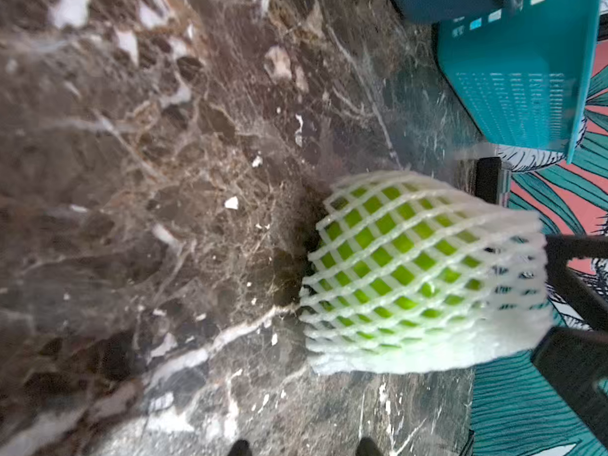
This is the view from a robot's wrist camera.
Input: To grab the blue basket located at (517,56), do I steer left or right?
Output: right
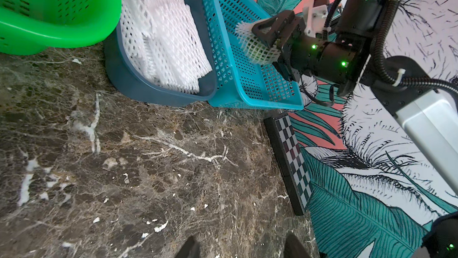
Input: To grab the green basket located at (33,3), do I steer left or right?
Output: left
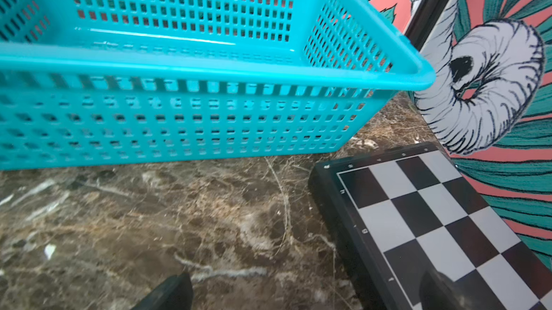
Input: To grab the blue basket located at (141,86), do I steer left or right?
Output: left
